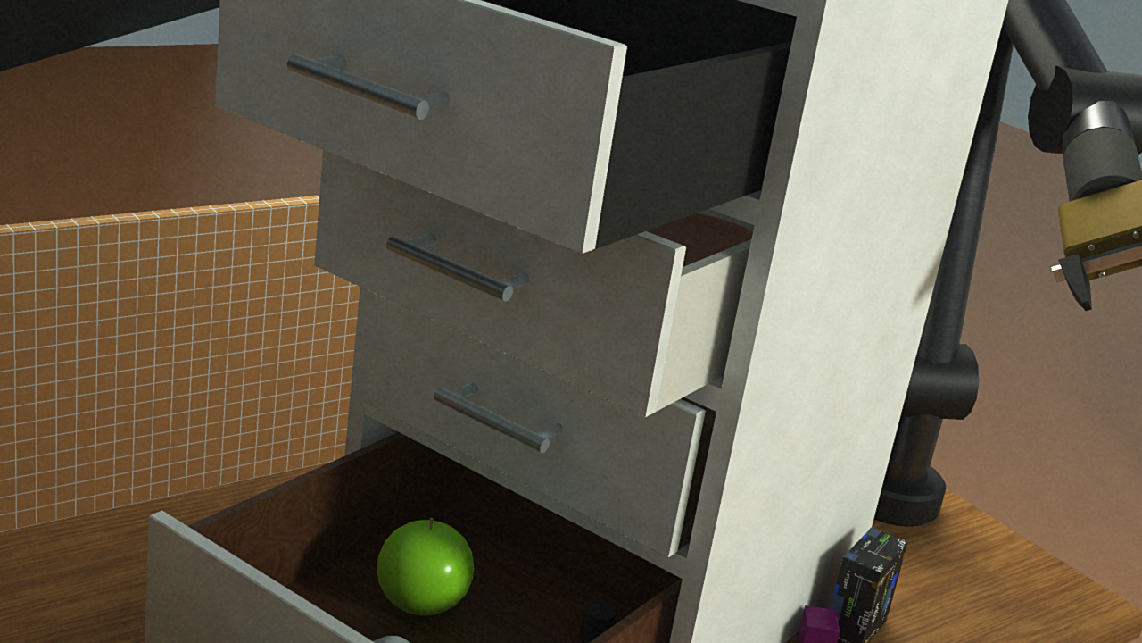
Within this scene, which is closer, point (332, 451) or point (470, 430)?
point (470, 430)

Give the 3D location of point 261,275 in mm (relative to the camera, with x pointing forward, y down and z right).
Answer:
(1634, -51, -343)

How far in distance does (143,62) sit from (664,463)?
4.82m

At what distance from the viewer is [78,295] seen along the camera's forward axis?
1.51m

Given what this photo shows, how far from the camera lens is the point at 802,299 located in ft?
3.37

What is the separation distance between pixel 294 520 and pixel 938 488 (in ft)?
2.17

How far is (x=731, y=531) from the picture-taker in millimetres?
1069

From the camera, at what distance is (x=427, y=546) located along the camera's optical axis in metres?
1.16

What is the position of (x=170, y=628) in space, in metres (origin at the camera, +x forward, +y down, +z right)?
(1.073, 0.223, -0.291)

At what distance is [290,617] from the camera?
0.98 m

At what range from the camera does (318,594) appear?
3.910 ft

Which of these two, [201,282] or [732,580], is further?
[201,282]

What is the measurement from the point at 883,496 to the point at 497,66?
0.79 metres

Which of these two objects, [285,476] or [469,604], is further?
[285,476]

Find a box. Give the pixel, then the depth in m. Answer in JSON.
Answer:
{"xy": [867, 585], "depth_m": 1.233}

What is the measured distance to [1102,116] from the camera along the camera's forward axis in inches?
49.71

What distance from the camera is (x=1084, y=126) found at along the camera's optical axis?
4.138 ft

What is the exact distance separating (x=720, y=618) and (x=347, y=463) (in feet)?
1.08
